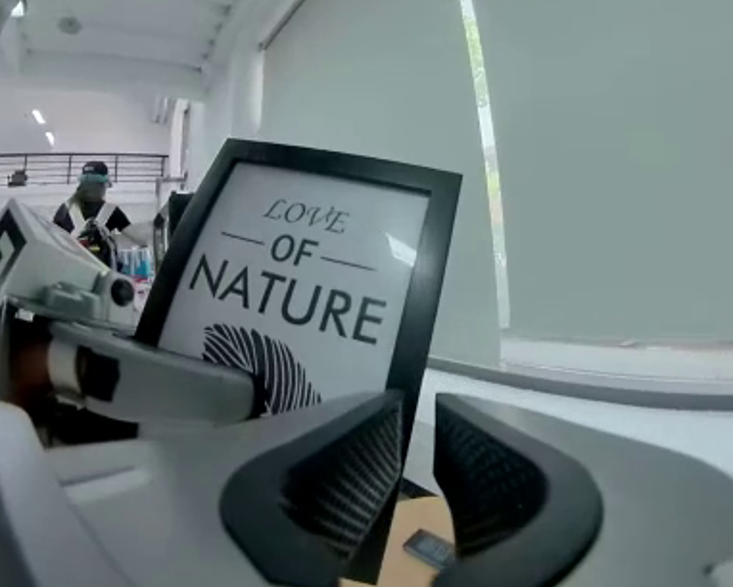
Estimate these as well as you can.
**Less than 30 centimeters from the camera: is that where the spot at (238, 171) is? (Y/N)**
Y

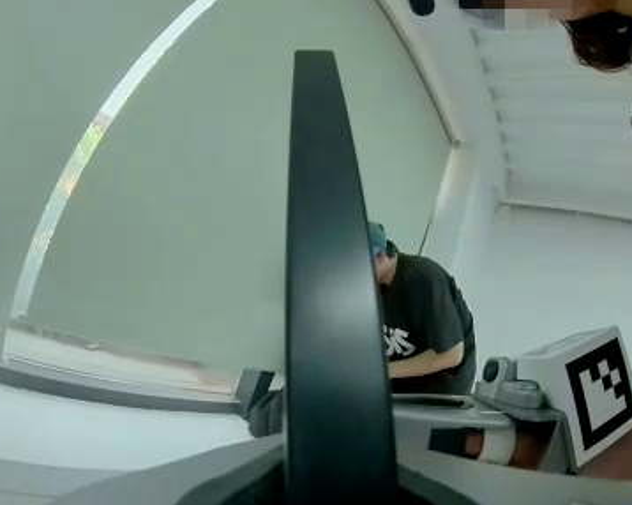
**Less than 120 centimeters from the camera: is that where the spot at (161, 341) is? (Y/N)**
Y

